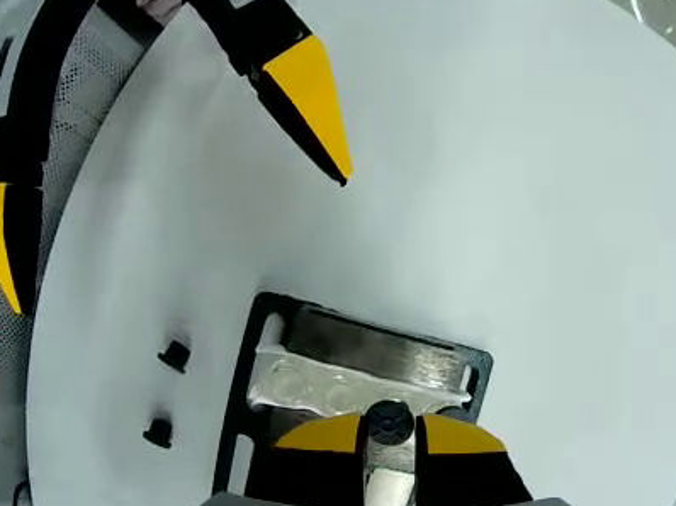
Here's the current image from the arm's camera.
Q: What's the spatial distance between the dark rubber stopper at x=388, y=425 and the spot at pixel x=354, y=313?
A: 8.2 centimetres
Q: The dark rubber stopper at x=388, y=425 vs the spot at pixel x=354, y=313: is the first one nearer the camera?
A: Yes
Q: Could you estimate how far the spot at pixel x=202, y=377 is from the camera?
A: 18.9 centimetres
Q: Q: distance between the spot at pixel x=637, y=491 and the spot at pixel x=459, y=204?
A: 28.4 centimetres
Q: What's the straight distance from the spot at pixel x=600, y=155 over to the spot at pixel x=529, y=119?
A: 6.5 centimetres
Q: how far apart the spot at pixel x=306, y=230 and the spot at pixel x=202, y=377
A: 10.6 centimetres
